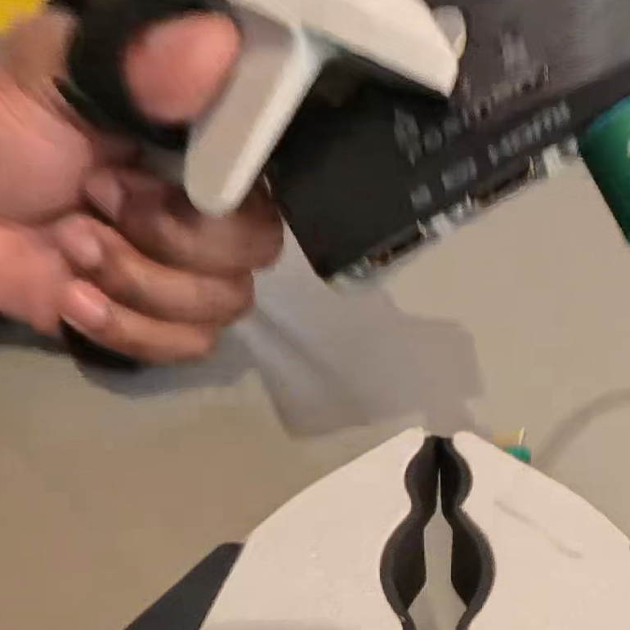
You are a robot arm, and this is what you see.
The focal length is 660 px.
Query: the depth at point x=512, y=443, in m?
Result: Seen from the camera, point x=512, y=443 lies at a depth of 0.236 m.
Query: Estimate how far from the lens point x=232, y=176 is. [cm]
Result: The z-distance from the camera to point x=232, y=176 is 17.0 cm.
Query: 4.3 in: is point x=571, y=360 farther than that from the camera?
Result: yes
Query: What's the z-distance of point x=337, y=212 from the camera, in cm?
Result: Along the camera's viewing axis, point x=337, y=212 is 16.2 cm out.
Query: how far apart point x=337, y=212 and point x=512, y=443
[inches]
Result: The segment joining point x=337, y=212 and point x=512, y=443 has a length of 4.8 in.
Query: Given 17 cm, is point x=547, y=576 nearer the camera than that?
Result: yes
